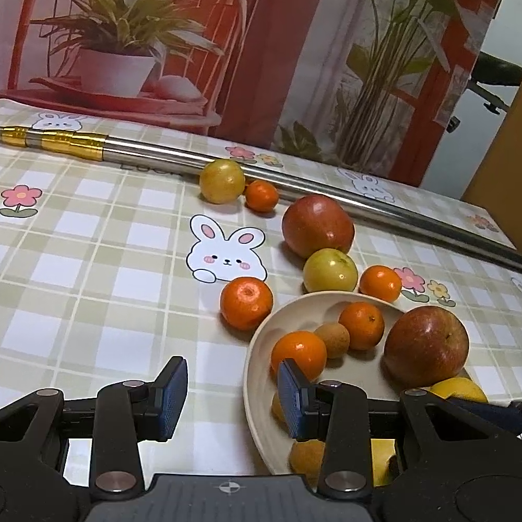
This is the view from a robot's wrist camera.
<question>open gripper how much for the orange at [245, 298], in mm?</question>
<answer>36 millimeters wide.</answer>
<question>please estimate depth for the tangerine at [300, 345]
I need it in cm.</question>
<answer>The depth is 24.5 centimeters.</answer>
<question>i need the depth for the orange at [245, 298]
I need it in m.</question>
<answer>0.275 meters, roughly.</answer>
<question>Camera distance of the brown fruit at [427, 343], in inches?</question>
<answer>The camera is 9.7 inches from the brown fruit at [427, 343].</answer>
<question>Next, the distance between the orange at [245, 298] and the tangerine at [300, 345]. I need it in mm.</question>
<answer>Just about 54 millimeters.</answer>
